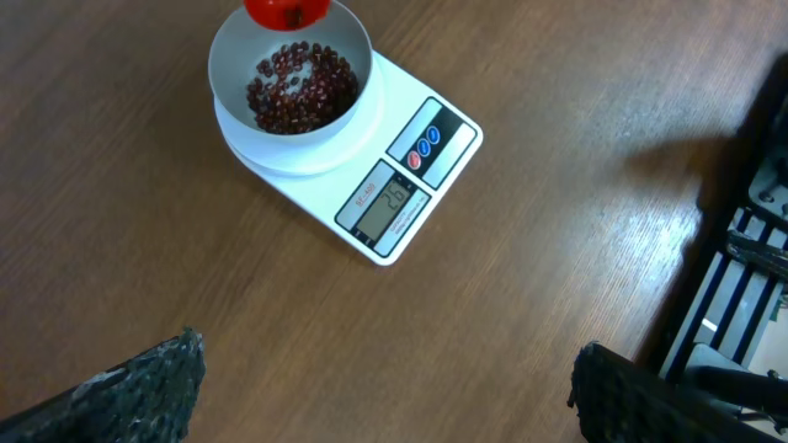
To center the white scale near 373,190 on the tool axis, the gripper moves 1.8 cm to the left and 5.3 cm down.
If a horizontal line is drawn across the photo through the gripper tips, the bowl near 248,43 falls above it.
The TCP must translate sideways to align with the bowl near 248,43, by 11.8 cm to the left.
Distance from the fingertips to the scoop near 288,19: 25.8 cm.
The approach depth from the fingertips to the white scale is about 24.8 cm.
